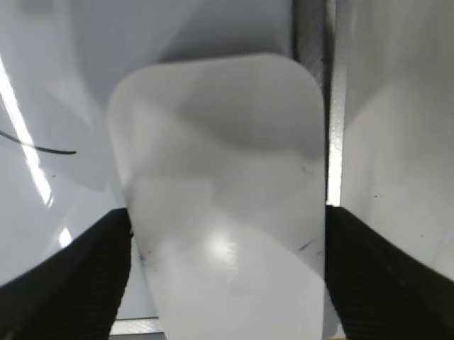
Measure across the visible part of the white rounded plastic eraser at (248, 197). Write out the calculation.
Physical size ~ 6.1 cm
Endpoints: (126, 199), (323, 196)
Size in the image = sqrt((323 - 126)**2 + (199 - 196)**2) = 197 px
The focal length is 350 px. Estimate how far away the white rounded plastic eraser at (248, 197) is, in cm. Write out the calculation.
Distance = focal length * physical size / size in the image = 350 * 6.1 / 197 = 10.8 cm
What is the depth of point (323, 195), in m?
0.107
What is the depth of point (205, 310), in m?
0.127
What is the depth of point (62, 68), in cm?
11.9
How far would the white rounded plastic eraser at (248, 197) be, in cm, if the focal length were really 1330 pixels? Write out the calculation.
Distance = focal length * physical size / size in the image = 1330 * 6.1 / 197 = 41.2 cm
